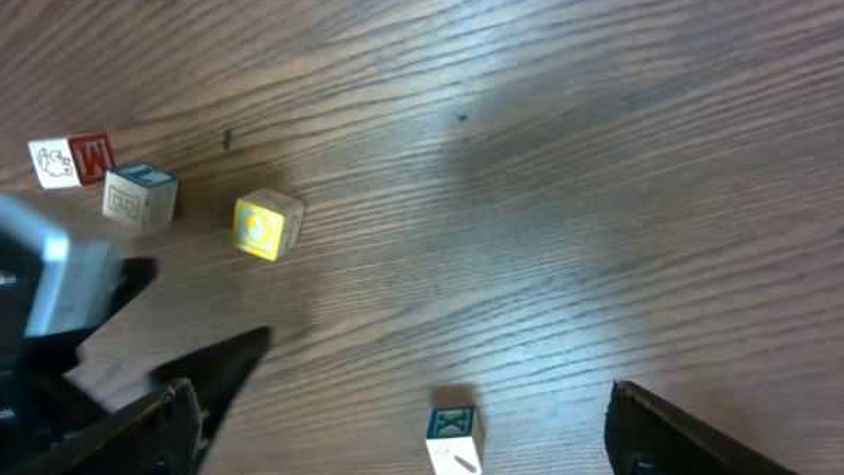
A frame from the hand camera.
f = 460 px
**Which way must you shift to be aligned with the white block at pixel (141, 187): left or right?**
left

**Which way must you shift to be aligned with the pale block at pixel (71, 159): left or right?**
left

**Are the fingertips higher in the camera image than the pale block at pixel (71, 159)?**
nope

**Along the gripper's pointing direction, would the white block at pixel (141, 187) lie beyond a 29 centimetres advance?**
nope

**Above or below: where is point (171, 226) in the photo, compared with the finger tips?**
above

